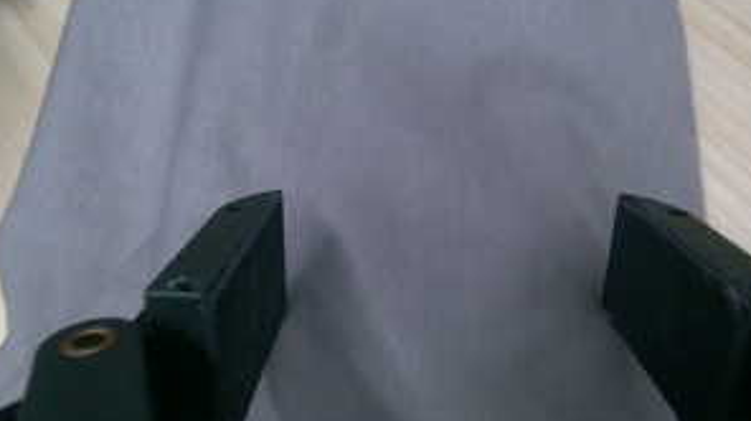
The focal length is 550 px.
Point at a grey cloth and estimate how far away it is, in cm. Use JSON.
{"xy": [402, 59], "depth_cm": 13.7}
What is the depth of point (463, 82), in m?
0.135
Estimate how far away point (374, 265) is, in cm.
10.1
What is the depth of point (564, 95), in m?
0.139
